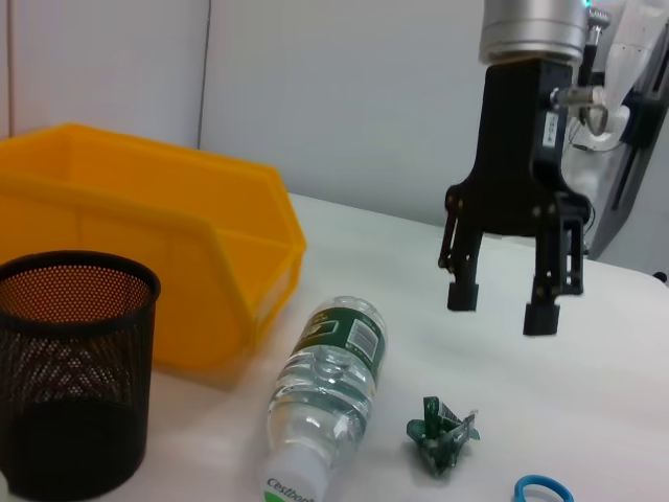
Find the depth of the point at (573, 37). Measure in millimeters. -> 358mm, roughly.
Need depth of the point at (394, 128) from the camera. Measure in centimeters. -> 81.9cm, roughly.
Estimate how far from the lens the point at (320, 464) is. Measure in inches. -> That's 12.5in.
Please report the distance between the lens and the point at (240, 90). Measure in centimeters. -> 84.8cm or so.
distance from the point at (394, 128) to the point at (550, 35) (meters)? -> Approximately 0.467m.
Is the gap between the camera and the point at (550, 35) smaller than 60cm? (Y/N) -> Y
